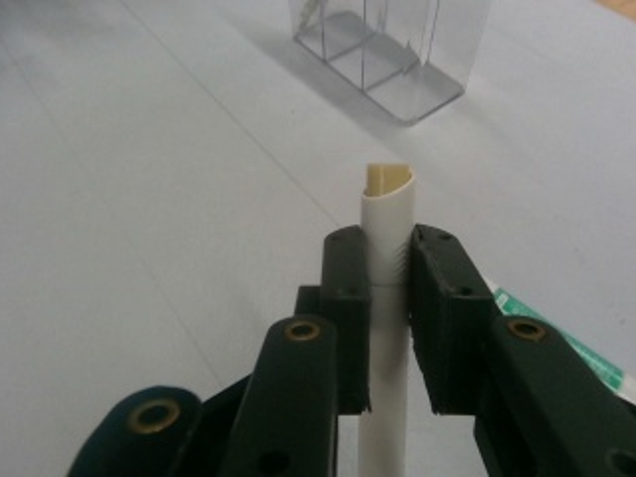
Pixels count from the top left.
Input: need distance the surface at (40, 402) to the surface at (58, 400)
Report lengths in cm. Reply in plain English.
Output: Roughly 0.8 centimetres.
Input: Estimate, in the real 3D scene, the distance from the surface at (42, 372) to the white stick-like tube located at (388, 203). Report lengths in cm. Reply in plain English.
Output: Estimated: 19.0 centimetres.
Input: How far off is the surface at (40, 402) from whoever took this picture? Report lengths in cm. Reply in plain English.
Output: Approximately 19.5 centimetres.
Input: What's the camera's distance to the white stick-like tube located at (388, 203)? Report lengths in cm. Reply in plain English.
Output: Somewhere near 9.1 centimetres.
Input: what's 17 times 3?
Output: 17 times 3 is 51.
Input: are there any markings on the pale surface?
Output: yes, it has a few faint straight lines running across it.
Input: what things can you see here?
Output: there's a white tube held in black gripper jaws, a clear divided container, and a white and green object lying on a pale surface.
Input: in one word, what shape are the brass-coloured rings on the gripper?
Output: round
